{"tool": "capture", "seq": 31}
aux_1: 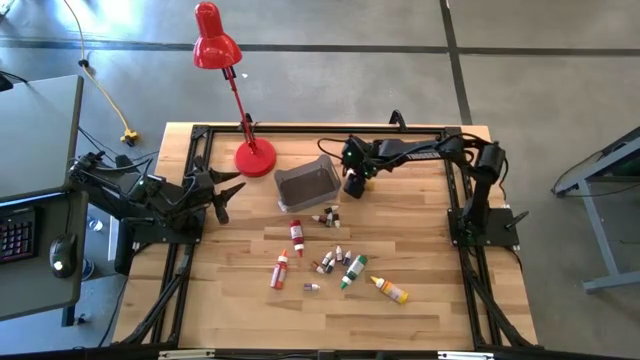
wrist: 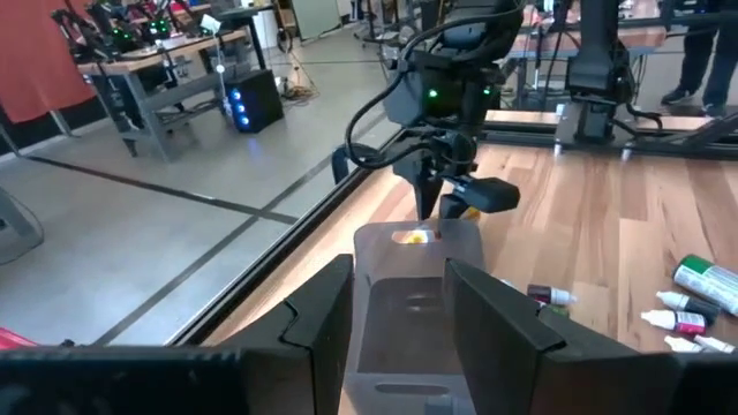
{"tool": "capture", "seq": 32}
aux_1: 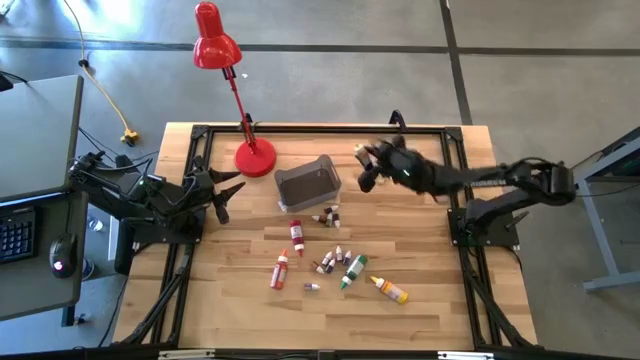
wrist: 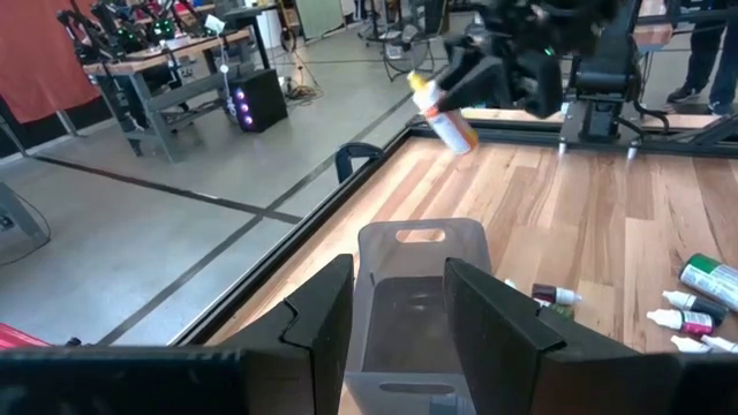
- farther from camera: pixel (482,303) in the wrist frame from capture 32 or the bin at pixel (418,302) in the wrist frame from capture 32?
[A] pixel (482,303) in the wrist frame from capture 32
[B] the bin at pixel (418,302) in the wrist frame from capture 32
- B
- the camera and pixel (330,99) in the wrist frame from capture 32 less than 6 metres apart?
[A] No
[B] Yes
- B
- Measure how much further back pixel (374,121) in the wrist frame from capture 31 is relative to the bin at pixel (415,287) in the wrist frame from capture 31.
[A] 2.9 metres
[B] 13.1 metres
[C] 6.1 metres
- A
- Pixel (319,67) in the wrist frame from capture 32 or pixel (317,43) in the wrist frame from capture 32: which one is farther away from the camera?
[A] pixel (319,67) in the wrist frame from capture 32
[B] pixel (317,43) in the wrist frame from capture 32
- B
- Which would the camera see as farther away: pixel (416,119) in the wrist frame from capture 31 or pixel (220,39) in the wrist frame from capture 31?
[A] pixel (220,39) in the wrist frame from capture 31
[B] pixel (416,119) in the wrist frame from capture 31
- A
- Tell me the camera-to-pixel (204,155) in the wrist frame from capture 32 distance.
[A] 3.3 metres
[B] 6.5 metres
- A
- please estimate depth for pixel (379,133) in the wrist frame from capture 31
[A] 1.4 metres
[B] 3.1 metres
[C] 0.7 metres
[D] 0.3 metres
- B
